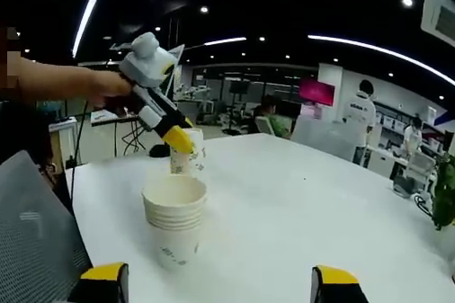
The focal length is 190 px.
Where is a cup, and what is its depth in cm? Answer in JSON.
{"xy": [174, 197], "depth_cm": 24.6}
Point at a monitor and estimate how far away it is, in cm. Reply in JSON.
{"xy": [314, 91], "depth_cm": 250.4}
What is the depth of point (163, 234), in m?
0.194
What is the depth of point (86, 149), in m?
2.564
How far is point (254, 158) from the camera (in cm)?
72.5
